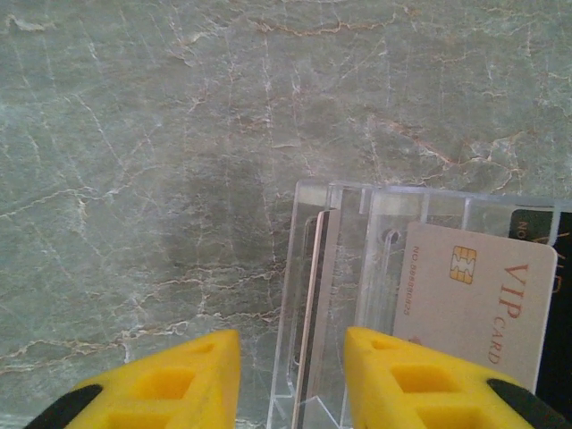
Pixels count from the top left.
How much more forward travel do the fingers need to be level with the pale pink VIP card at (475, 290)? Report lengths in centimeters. 2.2 centimeters
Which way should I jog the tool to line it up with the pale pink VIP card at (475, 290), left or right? Right
